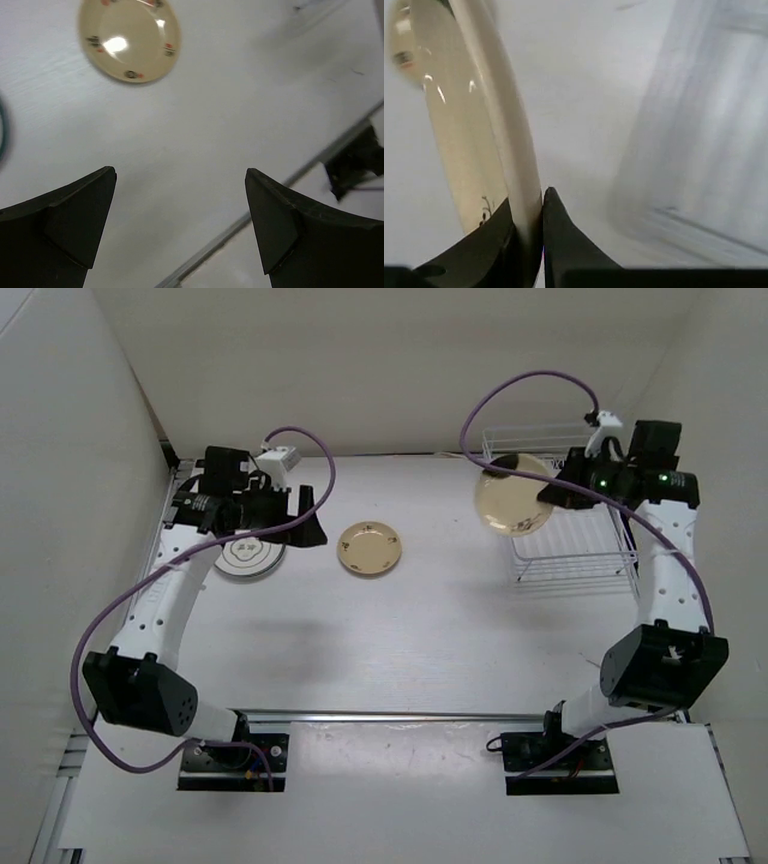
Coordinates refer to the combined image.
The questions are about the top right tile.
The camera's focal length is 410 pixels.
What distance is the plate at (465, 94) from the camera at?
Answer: 19.4 cm or so.
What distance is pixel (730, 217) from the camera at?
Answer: 38.0 cm or so.
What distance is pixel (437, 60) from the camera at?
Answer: 20.5 cm or so.
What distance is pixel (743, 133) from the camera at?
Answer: 38.3 cm or so.
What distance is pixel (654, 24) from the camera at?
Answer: 42.2 cm or so.
